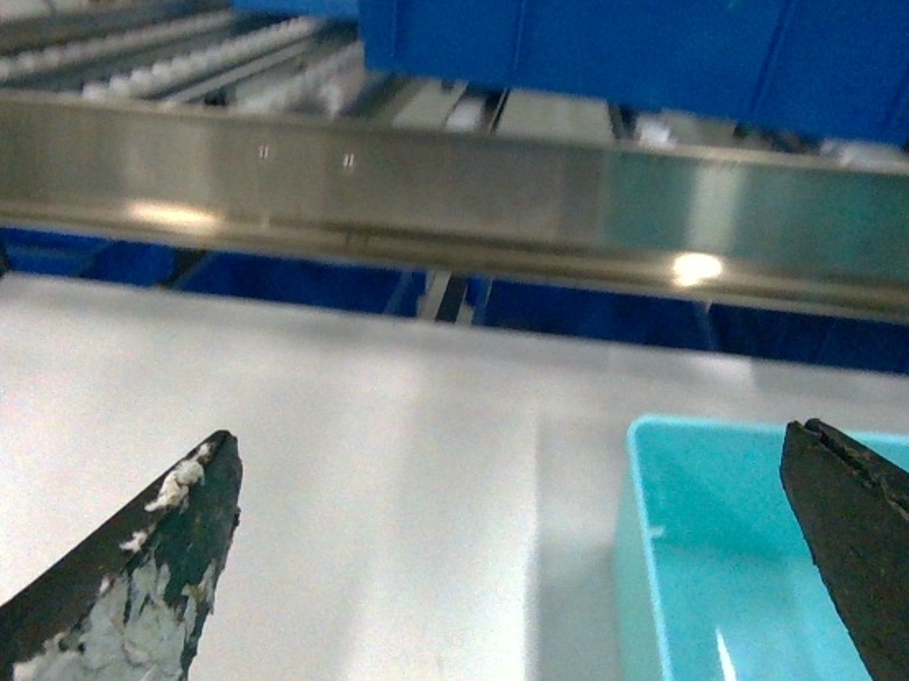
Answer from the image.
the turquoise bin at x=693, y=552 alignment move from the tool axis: Right 4.9 inches / down 9.4 inches
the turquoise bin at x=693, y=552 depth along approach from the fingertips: 6.6 inches
